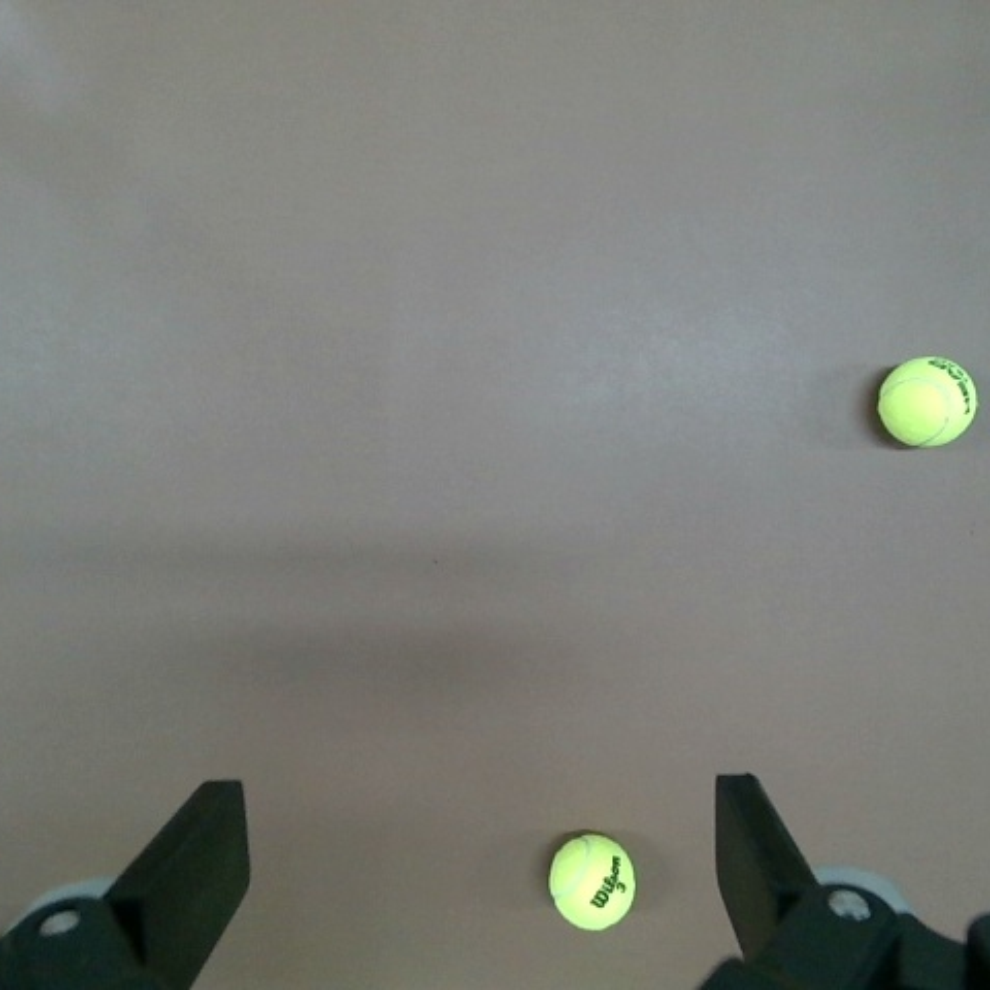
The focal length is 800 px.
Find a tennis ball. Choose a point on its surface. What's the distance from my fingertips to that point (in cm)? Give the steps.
Where the fingertips would meet: at (482, 788), depth ≈ 16.4 cm
Tennis ball: at (927, 397), depth ≈ 57.0 cm
Ahead = object depth - fingertip depth = 57.0 - 16.4 = 40.6 cm
Right of the fingertips ≈ 29.3 cm
Down from the fingertips ≈ -13.3 cm
Straight-line distance = √(ahead² + right² + down²) = √(40.6² + 29.3² + (-13.3)²) = 51.8 cm
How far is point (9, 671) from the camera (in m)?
0.669
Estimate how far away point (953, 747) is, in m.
0.649
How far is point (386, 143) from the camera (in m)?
0.621
